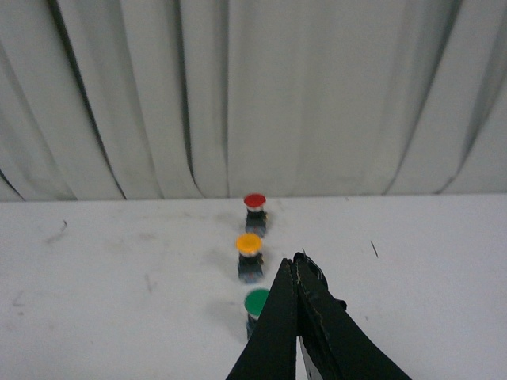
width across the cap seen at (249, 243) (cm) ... 4
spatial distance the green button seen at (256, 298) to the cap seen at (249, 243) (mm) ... 101
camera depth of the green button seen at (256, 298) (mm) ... 375
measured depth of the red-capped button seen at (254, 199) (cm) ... 56
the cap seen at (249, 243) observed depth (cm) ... 46
